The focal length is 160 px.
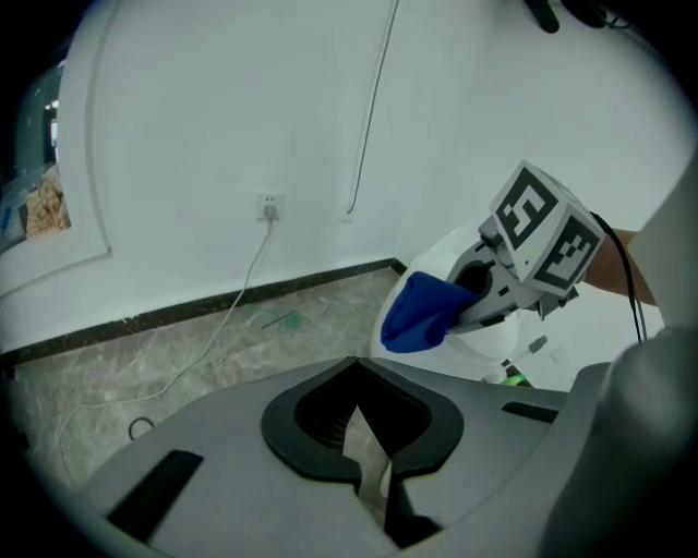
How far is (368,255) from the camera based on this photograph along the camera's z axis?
3.389 feet

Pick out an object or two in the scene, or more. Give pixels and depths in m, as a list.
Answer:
- blue cloth (420,310): 0.176 m
- wall socket (267,205): 0.468 m

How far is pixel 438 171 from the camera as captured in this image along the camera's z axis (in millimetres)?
856

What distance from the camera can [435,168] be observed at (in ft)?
2.837

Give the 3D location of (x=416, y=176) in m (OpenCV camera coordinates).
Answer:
(0.367, -0.586, 0.823)

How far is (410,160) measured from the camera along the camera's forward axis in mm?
718

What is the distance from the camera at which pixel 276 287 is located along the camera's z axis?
66.7 centimetres

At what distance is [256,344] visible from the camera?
51.4 centimetres

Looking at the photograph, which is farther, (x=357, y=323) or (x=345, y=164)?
(x=357, y=323)

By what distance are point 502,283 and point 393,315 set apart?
128 mm

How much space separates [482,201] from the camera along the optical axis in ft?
2.390

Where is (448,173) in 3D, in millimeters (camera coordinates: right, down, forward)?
(589, -635, 820)

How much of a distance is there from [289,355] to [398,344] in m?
0.481

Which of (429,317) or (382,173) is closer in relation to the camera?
(429,317)

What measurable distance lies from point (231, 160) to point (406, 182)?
81.7 cm

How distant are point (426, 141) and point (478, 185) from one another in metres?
0.379

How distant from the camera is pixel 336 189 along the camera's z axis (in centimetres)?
59.0

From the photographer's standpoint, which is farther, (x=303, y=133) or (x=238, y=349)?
(x=238, y=349)
